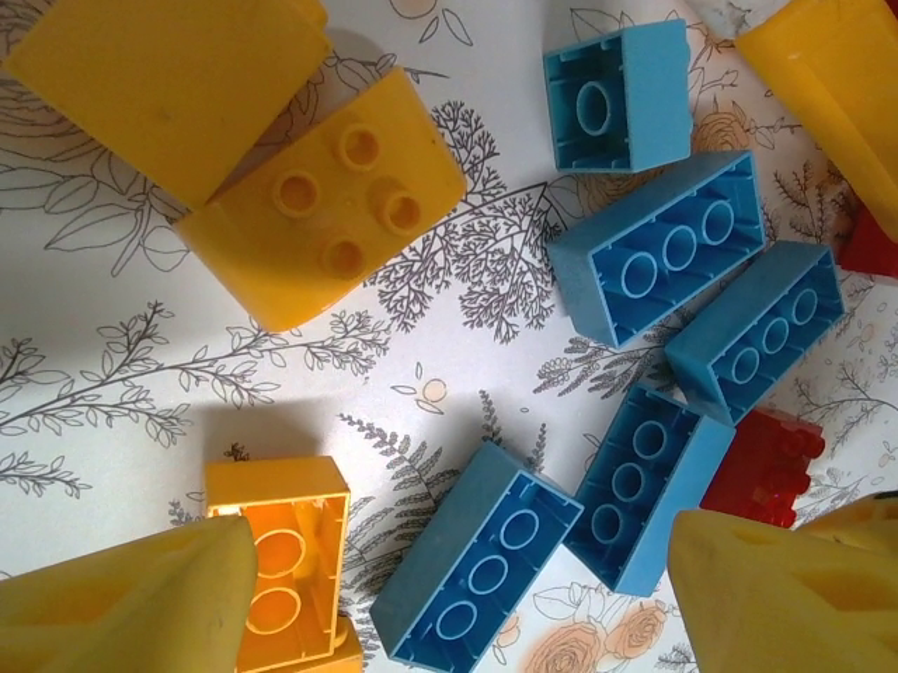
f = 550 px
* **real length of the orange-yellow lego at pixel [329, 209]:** 60 millimeters.
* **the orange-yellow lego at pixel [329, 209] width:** 31 millimeters.
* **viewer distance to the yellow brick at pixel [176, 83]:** 87 millimeters.
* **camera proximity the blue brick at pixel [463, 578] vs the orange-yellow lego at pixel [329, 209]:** The orange-yellow lego.
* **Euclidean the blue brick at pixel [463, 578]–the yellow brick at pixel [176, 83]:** 139 millimeters.
